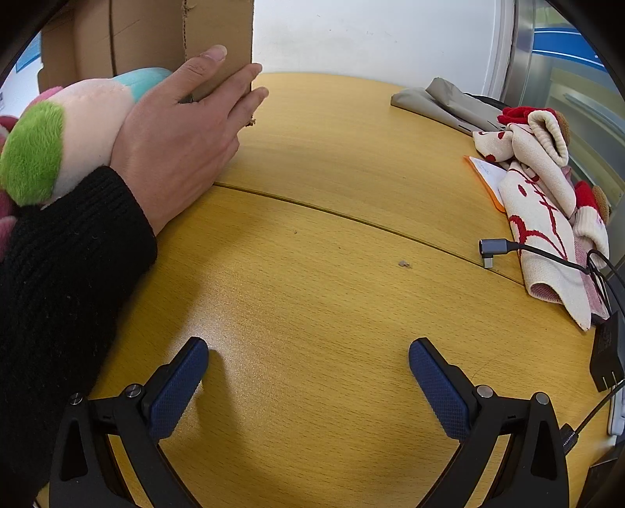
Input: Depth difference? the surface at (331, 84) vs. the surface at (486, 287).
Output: 14.6 inches
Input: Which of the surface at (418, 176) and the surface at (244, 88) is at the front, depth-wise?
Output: the surface at (244, 88)
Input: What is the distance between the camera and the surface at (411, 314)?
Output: 4.9 inches
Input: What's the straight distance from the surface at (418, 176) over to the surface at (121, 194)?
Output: 9.7 inches
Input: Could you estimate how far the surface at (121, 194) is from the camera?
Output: 3.7 inches
